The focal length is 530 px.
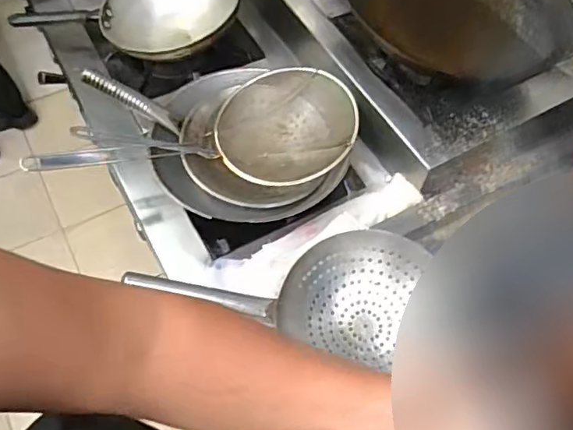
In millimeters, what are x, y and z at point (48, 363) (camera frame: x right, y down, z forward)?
(-135, 85, 306)

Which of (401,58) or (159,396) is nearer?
(159,396)

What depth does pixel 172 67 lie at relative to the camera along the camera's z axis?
44.45 inches

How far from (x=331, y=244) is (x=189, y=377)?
0.438 m

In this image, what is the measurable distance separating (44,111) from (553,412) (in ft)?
5.771

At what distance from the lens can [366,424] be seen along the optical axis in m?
0.429

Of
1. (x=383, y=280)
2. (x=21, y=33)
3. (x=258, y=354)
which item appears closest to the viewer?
(x=258, y=354)

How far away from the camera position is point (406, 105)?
87.8 cm

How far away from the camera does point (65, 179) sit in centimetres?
162.2

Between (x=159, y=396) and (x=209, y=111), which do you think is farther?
(x=209, y=111)

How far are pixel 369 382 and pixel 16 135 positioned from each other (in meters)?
1.739

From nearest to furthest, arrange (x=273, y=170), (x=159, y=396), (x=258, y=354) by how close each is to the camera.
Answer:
(x=159, y=396) → (x=258, y=354) → (x=273, y=170)

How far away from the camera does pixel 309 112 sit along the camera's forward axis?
2.995 feet

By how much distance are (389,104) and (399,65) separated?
0.255ft

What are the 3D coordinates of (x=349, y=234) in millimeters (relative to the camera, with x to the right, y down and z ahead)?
(94, 29, 780)

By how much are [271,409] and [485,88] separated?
0.679 m

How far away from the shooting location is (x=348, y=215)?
0.831 metres

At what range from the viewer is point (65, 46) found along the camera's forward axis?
106.9 centimetres

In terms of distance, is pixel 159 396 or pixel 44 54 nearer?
pixel 159 396

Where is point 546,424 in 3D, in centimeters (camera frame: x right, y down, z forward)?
(41.1, 33.1, 81.5)

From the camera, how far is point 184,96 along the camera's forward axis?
0.930 m

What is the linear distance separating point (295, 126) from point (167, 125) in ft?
0.706

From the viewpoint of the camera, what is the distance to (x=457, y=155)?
816 mm
